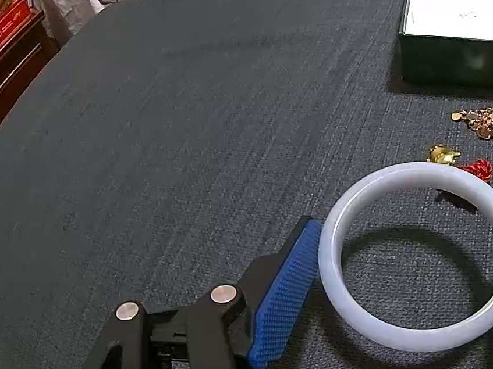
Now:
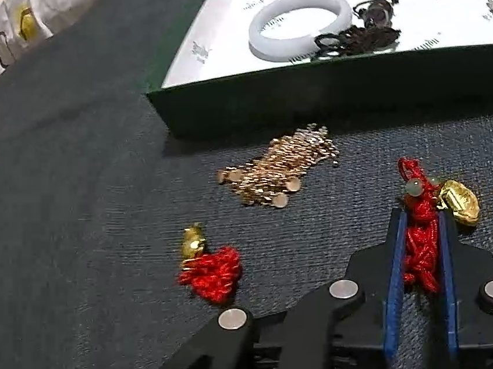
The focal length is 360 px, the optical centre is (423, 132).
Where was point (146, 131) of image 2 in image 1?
[363, 71]
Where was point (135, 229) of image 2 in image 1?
[366, 144]
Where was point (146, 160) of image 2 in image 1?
[370, 93]
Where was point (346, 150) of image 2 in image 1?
out of view
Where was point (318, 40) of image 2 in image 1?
out of view
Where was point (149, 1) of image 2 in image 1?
out of view
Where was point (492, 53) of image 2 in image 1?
out of view
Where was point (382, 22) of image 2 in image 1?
out of view
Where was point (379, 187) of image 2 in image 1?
out of view
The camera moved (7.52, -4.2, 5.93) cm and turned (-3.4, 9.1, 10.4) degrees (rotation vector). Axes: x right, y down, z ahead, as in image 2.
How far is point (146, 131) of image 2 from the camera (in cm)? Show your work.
Same point in image 1: (363, 71)
Lens distortion: too large to triangulate
Depth ≈ 16.1 cm
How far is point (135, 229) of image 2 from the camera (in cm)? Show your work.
Same point in image 1: (366, 144)
Lens distortion: too large to triangulate
Depth ≈ 12.3 cm
